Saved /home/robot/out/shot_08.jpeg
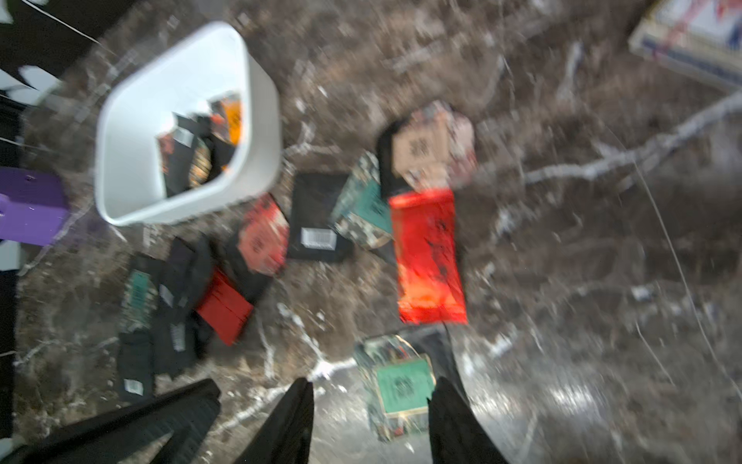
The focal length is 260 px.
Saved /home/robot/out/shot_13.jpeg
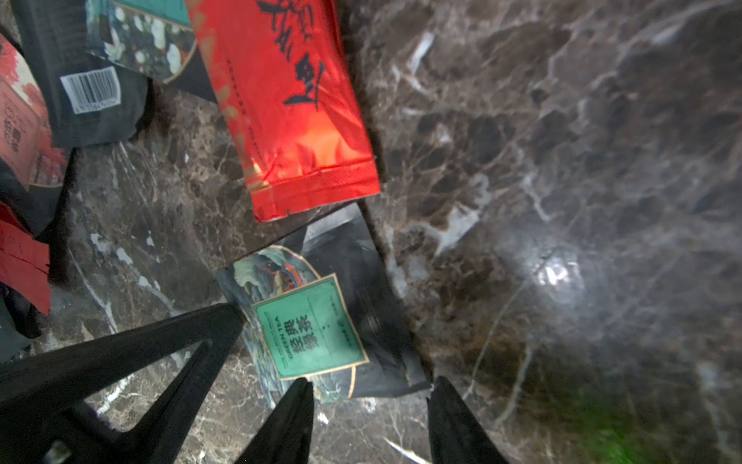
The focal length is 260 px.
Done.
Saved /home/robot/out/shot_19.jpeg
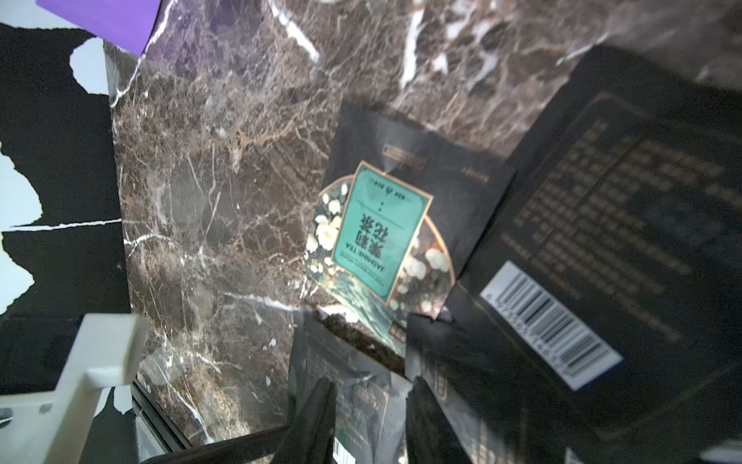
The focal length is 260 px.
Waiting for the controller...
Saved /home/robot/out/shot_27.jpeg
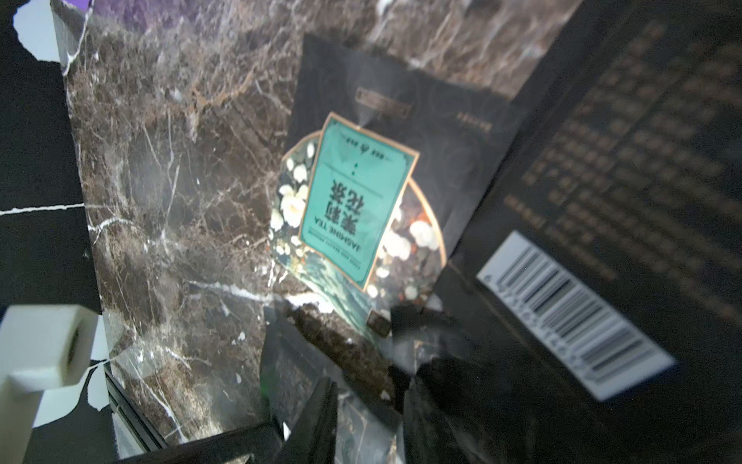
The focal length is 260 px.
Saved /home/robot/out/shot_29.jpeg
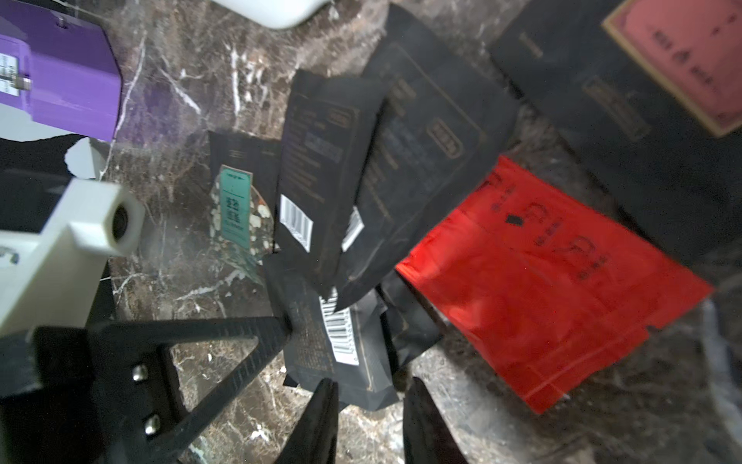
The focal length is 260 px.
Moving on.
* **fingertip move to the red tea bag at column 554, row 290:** 5 centimeters to the right / 4 centimeters up / 0 centimeters back.
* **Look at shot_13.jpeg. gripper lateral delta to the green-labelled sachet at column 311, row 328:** 3 centimeters to the left.
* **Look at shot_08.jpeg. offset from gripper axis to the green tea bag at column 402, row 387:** 3 centimeters to the right / 12 centimeters down.
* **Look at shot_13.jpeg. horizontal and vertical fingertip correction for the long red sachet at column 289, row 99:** 3 centimeters to the left / 9 centimeters up.
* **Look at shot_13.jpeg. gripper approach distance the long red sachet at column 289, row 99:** 3 centimeters.
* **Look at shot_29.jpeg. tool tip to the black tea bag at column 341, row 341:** 3 centimeters.
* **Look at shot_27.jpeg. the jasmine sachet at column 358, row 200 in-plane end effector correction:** 0 centimeters to the left / 6 centimeters up.
